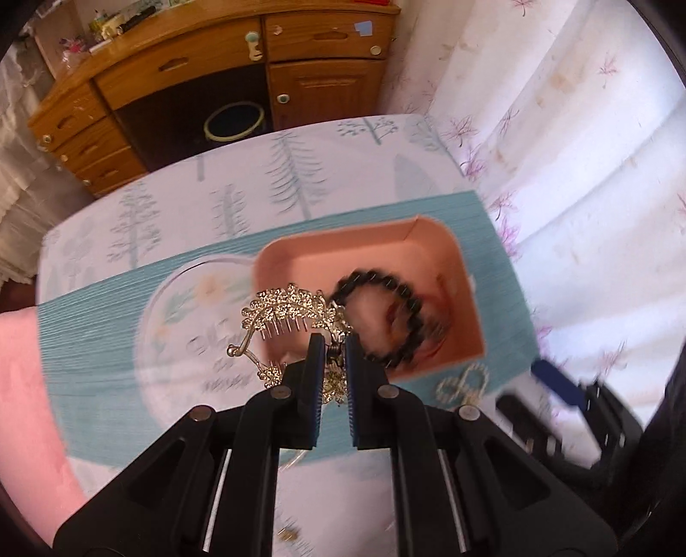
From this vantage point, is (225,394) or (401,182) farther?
(401,182)

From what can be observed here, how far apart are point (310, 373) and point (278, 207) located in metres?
0.21

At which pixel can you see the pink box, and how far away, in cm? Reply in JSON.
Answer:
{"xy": [433, 244], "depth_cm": 25.0}

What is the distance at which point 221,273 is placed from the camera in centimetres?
24.5

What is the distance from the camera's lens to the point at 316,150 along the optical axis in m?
0.30

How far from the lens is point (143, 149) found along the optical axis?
672 mm

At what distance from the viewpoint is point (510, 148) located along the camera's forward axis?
12.99 inches

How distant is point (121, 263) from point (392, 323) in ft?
1.02

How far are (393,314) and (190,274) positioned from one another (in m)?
0.21

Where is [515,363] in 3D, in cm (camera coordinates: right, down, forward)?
(20.6, 10.8, 23.7)

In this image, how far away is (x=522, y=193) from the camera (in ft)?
1.24

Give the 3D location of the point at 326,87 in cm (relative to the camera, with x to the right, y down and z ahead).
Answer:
(-3.0, -54.6, 65.4)

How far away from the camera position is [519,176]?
35.3 centimetres

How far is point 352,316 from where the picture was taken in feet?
0.79

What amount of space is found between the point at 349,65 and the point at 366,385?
80.2cm

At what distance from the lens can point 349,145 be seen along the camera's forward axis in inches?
12.10

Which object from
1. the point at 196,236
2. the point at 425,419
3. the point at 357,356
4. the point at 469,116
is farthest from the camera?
the point at 469,116

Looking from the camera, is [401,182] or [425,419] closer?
[425,419]
